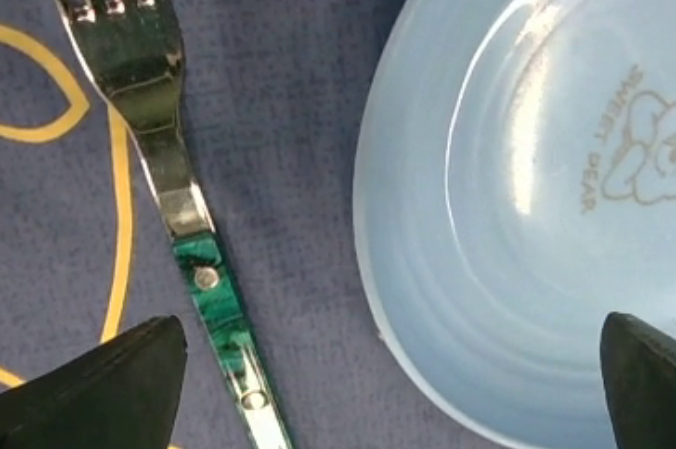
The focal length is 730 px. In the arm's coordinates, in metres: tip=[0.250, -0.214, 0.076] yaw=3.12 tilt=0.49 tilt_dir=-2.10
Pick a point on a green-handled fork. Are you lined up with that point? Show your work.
Green-handled fork: pixel (121, 21)
Where the gripper would land: (353, 254)
Offset right in the picture: about -0.048 m
Offset up in the picture: about 0.057 m
Picture right, in the arm's axes = (cos(yaw), sin(yaw)) = (cos(3.12), sin(3.12)) = (-1.000, 0.022)
Picture up, in the arm's axes = (-sin(yaw), cos(yaw)) = (-0.022, -1.000)
Move = offset right * picture right + offset up * picture up = -0.048 * (-1.000, 0.022) + 0.057 * (-0.022, -1.000) = (0.047, -0.058) m
Target = tip + move = (0.250, -0.214) + (0.047, -0.058) = (0.297, -0.272) m
Distance to move = sqrt(0.047^2 + (-0.058)^2) = 0.075 m
Lined up (within 0.02 m)? 0.075 >= 0.02, so no
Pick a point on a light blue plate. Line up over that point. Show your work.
Light blue plate: pixel (669, 91)
Where the gripper would land: (353, 254)
Offset right in the picture: about 0.096 m
Offset up in the picture: about 0.030 m
Picture right, in the arm's axes = (cos(yaw), sin(yaw)) = (cos(3.12), sin(3.12)) = (-1.000, 0.022)
Picture up, in the arm's axes = (-sin(yaw), cos(yaw)) = (-0.022, -1.000)
Move = offset right * picture right + offset up * picture up = 0.096 * (-1.000, 0.022) + 0.030 * (-0.022, -1.000) = (-0.097, -0.028) m
Target = tip + move = (0.250, -0.214) + (-0.097, -0.028) = (0.153, -0.242) m
Distance to move = sqrt((-0.097)^2 + (-0.028)^2) = 0.101 m
Lined up before moving (within 0.02 m)? 0.101 >= 0.02, so no
